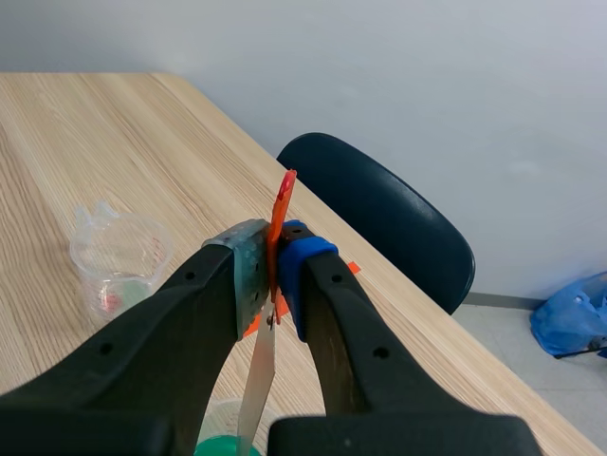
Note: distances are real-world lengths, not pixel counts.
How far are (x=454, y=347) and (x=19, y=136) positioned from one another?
71.8cm

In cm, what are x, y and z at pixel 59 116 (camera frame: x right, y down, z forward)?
(-42.4, -18.5, 62.3)

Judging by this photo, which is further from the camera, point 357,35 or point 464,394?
point 357,35

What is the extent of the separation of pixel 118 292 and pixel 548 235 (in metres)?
1.597

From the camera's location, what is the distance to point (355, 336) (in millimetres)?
69

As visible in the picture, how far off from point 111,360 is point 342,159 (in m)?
0.675

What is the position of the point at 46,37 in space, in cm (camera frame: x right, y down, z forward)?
(-56.5, -40.5, 79.0)

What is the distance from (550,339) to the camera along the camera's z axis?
5.594ft

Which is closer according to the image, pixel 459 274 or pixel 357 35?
pixel 459 274

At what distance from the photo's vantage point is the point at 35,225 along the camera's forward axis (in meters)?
0.450

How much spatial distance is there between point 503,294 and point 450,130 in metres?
1.024

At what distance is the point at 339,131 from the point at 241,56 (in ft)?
1.079

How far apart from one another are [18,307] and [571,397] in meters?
1.984

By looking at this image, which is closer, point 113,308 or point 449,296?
point 113,308

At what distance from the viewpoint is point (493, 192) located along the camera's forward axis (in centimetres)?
128.2

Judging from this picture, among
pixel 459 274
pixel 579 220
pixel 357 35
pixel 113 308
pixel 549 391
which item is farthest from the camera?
pixel 549 391

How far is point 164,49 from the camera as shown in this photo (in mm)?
843

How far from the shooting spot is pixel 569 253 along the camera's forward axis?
156.6 cm

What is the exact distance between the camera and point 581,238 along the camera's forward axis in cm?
150.6

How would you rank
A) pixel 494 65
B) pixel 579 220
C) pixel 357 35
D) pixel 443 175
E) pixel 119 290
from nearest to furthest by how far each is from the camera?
pixel 119 290, pixel 357 35, pixel 494 65, pixel 443 175, pixel 579 220

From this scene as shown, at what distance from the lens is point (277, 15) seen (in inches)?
32.52

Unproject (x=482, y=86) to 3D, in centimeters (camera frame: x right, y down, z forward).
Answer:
(47.2, -37.7, 100.3)

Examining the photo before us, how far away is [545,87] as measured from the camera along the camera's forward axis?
102.6cm
